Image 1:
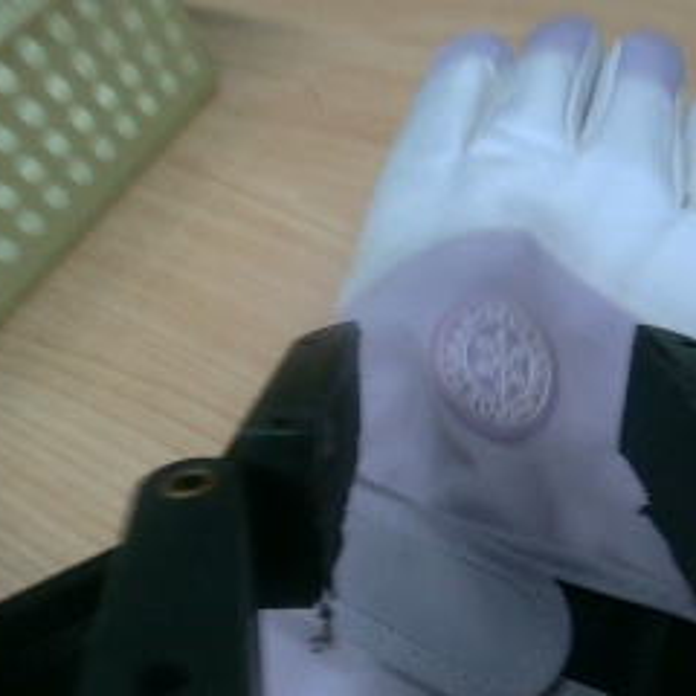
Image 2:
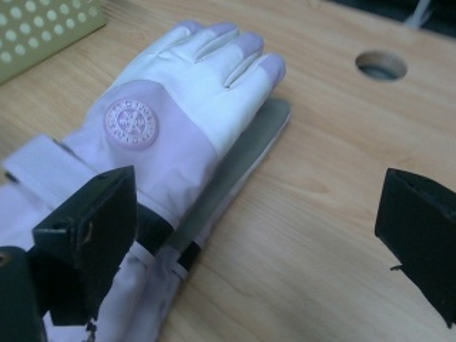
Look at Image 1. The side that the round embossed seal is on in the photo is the right.
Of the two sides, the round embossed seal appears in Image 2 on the left.
